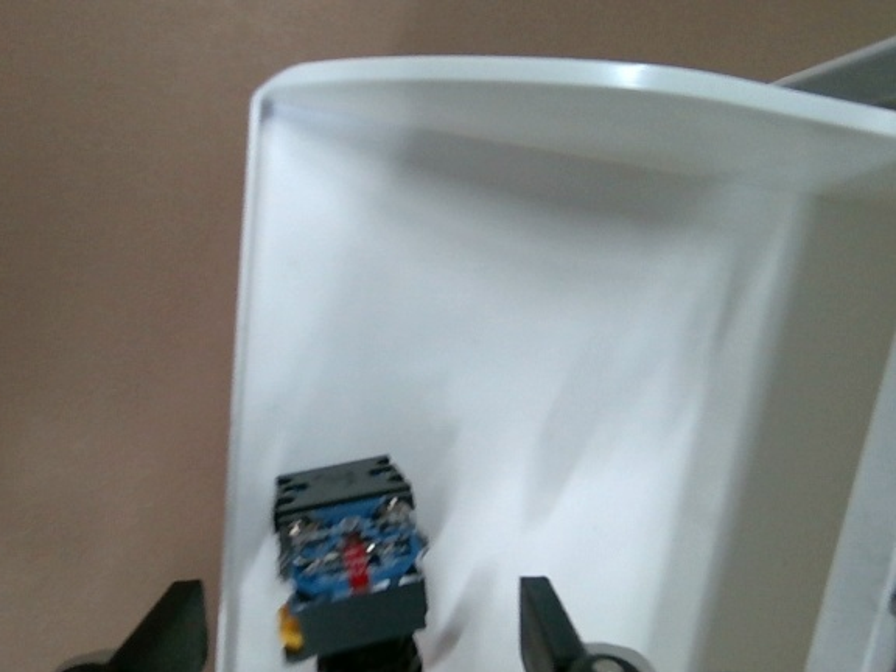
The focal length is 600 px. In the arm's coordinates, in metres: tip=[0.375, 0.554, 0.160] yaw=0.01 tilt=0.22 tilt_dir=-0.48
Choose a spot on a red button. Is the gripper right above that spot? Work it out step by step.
Red button: pixel (355, 581)
Going straight down, the gripper lands at: (362, 594)
Offset right in the picture ≈ -0.004 m
Offset up in the picture ≈ 0.015 m
Picture right, in the arm's axes = (cos(yaw), sin(yaw)) = (cos(0.01), sin(0.01)) = (1.000, 0.010)
Picture up, in the arm's axes = (-sin(yaw), cos(yaw)) = (-0.010, 1.000)
Move = offset right · picture right + offset up · picture up = -0.004 · (1.000, 0.010) + 0.015 · (-0.010, 1.000) = (-0.004, 0.015) m
Target = tip + move = (0.375, 0.554) + (-0.004, 0.015) = (0.371, 0.569) m
Distance to move = √((-0.004)² + 0.015²) = 0.016 m
Lined up (within 0.02 m)? 0.016 < 0.02, so yes
